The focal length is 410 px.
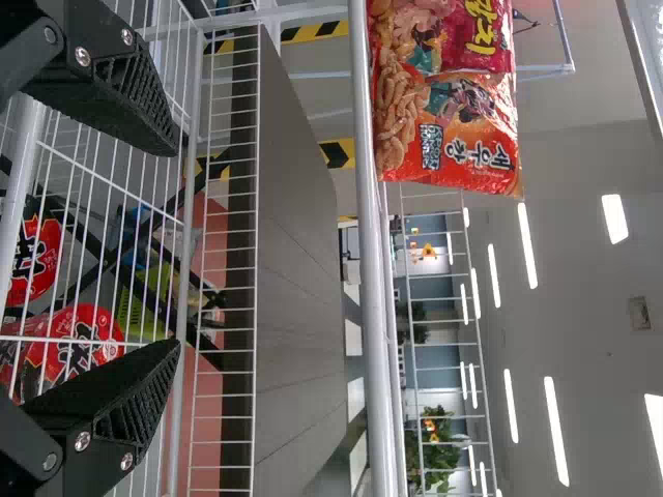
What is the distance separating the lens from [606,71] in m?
1.56

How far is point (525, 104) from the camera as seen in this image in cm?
158.8

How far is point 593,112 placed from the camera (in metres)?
1.53

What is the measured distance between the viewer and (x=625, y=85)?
1.53 metres

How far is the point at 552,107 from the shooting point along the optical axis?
1.56m

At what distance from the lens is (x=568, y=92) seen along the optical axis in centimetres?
156.6
